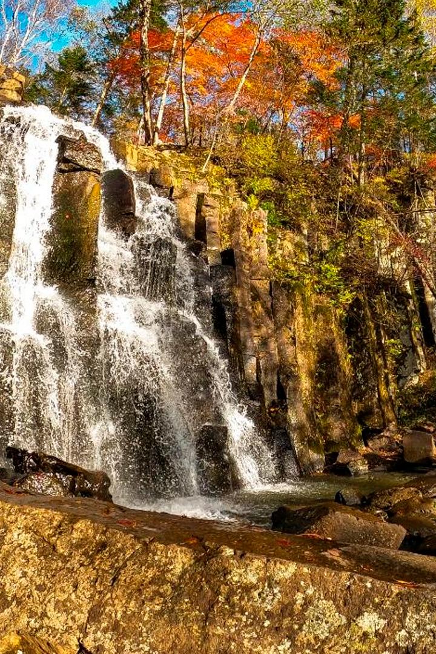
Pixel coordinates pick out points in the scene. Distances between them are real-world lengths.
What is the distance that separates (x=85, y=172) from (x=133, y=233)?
230cm

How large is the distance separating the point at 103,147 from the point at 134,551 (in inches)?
714

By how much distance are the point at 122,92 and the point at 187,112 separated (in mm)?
15685

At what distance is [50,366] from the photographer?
37.7ft

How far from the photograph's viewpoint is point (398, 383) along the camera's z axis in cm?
2255

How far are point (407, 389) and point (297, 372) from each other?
731 cm

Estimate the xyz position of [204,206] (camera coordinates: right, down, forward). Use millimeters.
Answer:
(-467, -4123, 18891)

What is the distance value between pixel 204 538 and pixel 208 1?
24.5 meters

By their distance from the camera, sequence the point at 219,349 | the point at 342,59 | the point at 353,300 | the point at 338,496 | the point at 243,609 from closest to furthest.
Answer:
the point at 243,609, the point at 338,496, the point at 219,349, the point at 353,300, the point at 342,59

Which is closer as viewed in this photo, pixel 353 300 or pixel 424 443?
pixel 424 443

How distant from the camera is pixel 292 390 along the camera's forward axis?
16.8 meters

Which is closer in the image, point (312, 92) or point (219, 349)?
point (219, 349)

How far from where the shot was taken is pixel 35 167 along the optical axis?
15.8 meters

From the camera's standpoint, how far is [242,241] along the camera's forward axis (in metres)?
18.8

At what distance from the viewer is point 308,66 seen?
3008cm

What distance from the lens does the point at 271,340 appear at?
1734 cm

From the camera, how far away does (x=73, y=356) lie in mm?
12109

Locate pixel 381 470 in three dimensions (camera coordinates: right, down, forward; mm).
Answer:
(4637, 4069, 15648)

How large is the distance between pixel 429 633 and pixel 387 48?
84.3 feet

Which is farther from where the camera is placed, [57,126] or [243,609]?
[57,126]

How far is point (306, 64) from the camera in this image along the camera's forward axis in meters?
30.0

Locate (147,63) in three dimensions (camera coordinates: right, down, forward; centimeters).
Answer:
(-291, -1089, 2275)

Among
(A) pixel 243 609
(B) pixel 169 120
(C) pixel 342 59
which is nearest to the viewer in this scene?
(A) pixel 243 609
